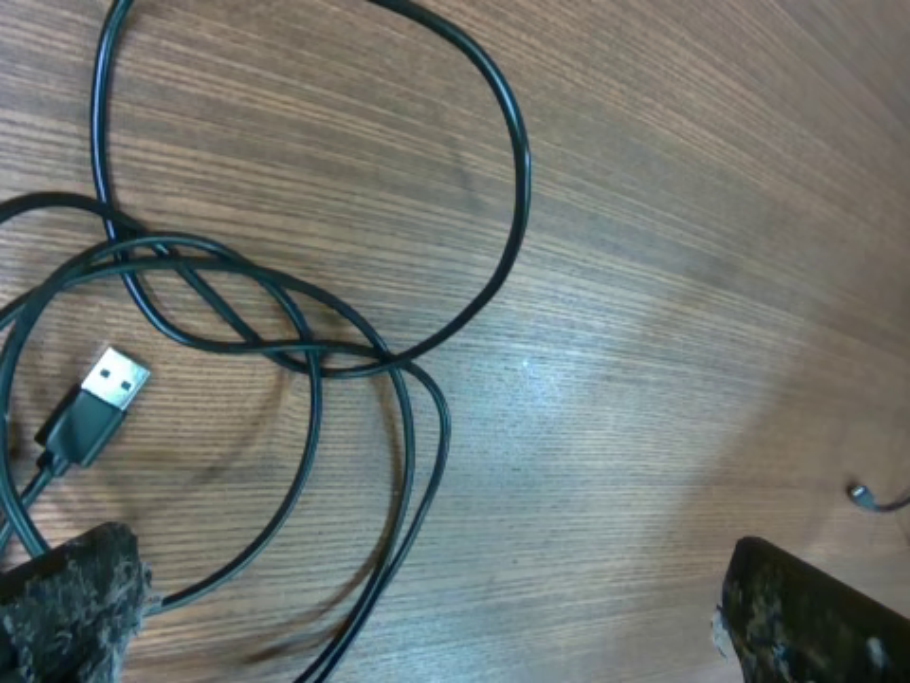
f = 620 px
> How much more must the gripper move forward for its fingers to be level with the USB plug at [84, 424], in millimeters? No need to be exact.
60 millimeters
> Give the lateral move that would center the gripper on the USB plug at [84, 424]. Answer in millimeters. No need to be exact.
left 90 millimeters
